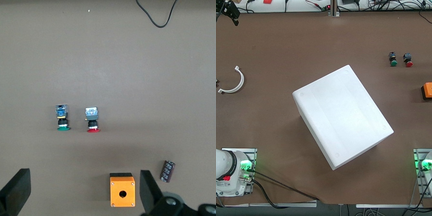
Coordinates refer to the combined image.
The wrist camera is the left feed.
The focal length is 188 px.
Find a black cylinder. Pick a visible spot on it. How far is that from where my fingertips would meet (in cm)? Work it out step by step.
Where the fingertips would meet: at (87, 174), depth ≈ 16.4 cm
Black cylinder: at (167, 170), depth ≈ 58.1 cm
Ahead = object depth - fingertip depth = 58.1 - 16.4 = 41.7 cm
Right of the fingertips ≈ 22.3 cm
Down from the fingertips ≈ 14.1 cm
Total distance = sqrt(ahead^2 + right^2 + down^2) = sqrt(41.7^2 + 22.3^2 + 14.1^2) = 49.3 cm
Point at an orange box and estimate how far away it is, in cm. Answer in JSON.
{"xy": [122, 190], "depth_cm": 54.9}
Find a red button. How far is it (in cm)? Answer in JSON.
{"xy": [93, 119], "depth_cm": 57.2}
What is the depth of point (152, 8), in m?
0.575
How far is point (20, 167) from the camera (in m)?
0.610
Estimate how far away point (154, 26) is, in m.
0.578
